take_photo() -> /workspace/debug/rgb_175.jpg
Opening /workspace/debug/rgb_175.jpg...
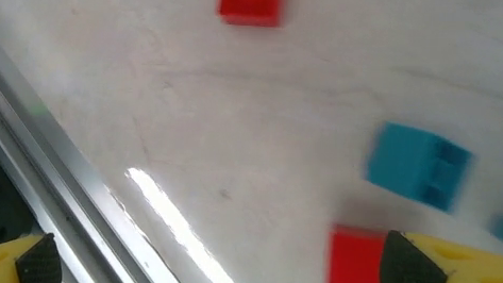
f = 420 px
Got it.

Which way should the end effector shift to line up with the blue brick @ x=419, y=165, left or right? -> right
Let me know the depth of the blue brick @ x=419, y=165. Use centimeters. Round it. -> 18
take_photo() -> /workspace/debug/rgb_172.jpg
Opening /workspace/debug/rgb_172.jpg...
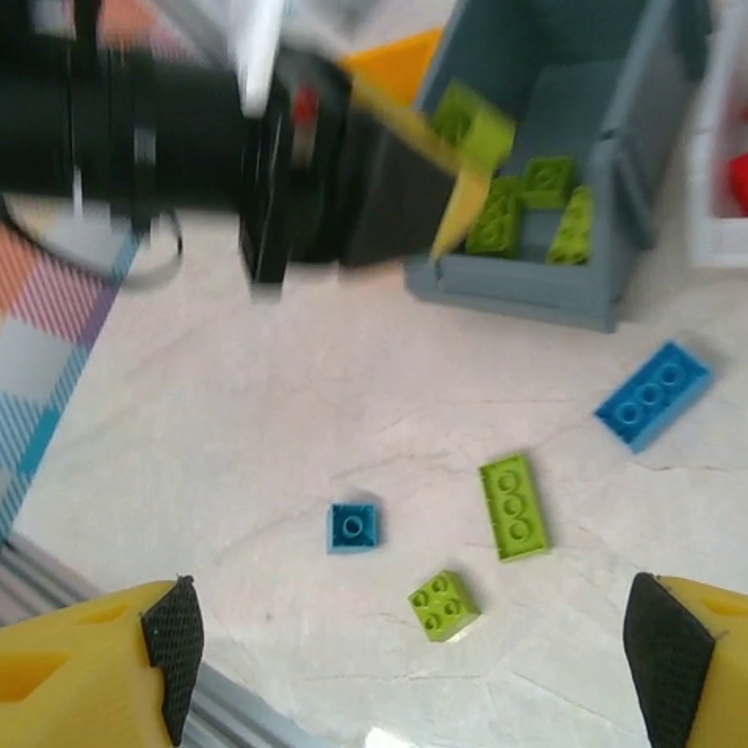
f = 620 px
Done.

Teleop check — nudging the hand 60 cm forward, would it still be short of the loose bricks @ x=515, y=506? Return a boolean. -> False
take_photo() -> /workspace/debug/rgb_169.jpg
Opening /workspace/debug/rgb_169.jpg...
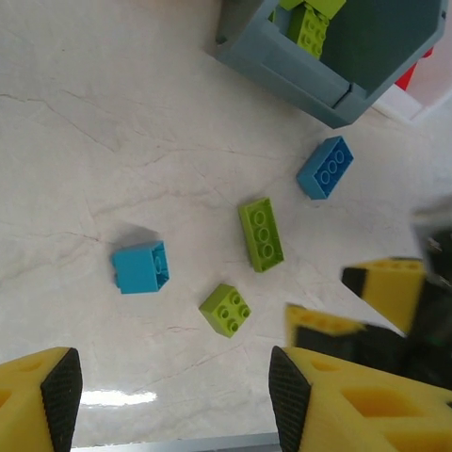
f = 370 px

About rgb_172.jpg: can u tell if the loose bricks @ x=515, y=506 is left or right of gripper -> right
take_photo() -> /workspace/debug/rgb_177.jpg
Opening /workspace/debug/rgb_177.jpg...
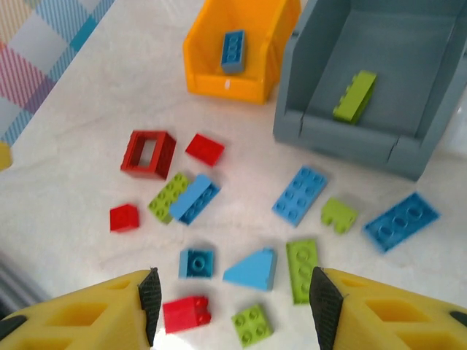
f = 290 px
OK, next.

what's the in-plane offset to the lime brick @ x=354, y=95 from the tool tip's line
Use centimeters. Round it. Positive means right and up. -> [+14, +1]
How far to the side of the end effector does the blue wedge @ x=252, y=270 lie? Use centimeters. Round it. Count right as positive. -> +2
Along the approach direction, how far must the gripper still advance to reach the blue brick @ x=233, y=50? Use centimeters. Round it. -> 39
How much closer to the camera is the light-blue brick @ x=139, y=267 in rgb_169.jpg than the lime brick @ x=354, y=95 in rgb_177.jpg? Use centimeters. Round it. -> 6
